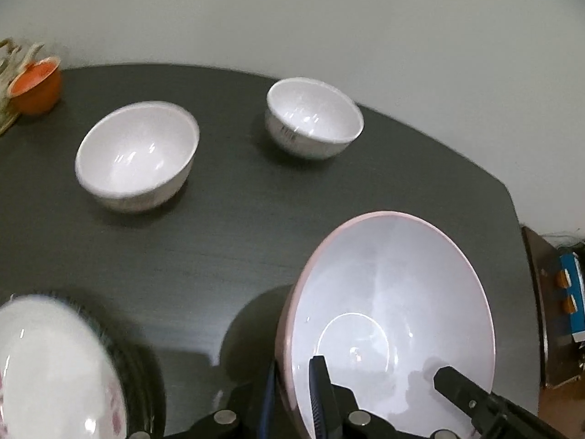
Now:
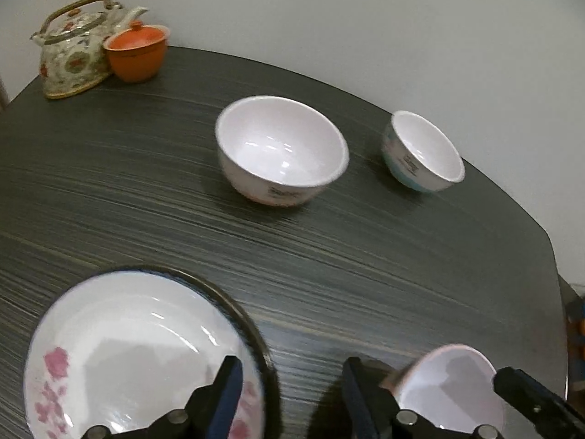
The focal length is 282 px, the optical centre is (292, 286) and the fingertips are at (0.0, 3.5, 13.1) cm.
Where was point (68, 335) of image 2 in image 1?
out of view
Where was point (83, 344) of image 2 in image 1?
[10, 360]
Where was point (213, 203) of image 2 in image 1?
[98, 218]
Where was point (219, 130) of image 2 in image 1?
[77, 159]
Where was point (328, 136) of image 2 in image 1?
[179, 129]
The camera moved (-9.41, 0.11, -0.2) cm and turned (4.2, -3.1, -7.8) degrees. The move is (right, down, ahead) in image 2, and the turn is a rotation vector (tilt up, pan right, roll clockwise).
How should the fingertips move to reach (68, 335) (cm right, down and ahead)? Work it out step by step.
Same point in image 1: out of view, so can't triangulate
Depth by eye ≈ 14.1 cm
Right of the camera ≈ -14.9 cm
Down from the camera ≈ 3.3 cm
From the fingertips = (right, down, depth) - fingertips = (-14.9, 3.3, 14.1) - (0.0, 3.5, 13.1) = (-14.9, -0.2, 1.0) cm
Would the fingertips close on that exact spot? no
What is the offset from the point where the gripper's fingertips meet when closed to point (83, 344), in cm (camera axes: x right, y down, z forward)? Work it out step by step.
Same point in image 1: (10, 360)
Lens distortion: too large to triangulate
Depth by eye ≈ 14.9 cm
Right of the camera ≈ -14.1 cm
Down from the camera ≈ 4.0 cm
From the fingertips = (right, down, depth) - fingertips = (-14.1, 4.0, 14.9) - (0.0, 3.5, 13.1) = (-14.1, 0.5, 1.8) cm
Would the fingertips close on that exact spot? no
